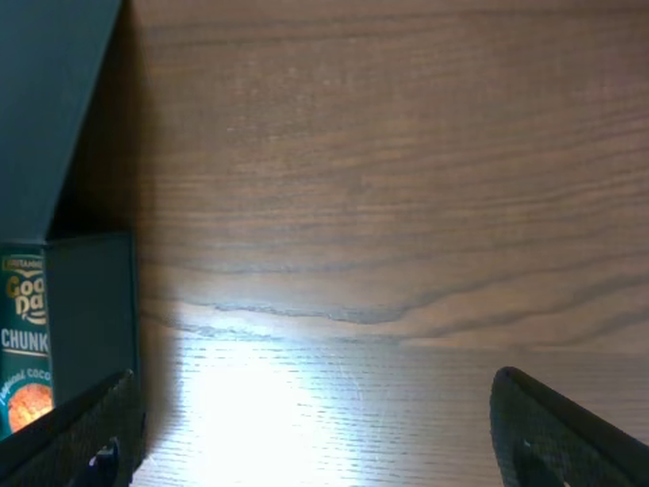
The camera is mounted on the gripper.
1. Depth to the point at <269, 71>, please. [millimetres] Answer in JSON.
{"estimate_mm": 273}
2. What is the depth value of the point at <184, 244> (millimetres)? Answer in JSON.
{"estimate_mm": 299}
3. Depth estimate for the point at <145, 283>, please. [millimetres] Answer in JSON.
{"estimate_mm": 308}
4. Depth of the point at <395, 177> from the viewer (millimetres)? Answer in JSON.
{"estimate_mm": 268}
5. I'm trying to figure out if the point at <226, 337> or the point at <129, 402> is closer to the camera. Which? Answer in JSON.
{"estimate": "point at <129, 402>"}
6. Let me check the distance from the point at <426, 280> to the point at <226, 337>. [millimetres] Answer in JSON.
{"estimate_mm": 140}
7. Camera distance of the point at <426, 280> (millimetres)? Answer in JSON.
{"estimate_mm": 273}
